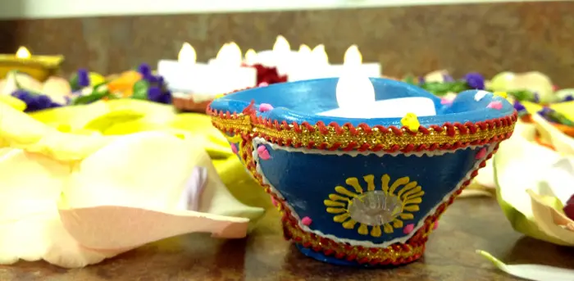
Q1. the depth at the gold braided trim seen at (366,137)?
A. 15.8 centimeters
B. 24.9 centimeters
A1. B

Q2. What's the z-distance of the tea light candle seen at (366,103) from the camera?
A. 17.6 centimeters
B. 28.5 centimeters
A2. B

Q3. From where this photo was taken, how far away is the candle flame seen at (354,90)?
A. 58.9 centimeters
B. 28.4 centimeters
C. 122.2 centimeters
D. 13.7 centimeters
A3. B

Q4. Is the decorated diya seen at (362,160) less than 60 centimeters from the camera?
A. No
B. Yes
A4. B

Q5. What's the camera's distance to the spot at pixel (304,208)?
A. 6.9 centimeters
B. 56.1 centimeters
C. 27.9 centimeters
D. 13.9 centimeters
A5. C

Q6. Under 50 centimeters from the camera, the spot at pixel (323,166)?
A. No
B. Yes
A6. B

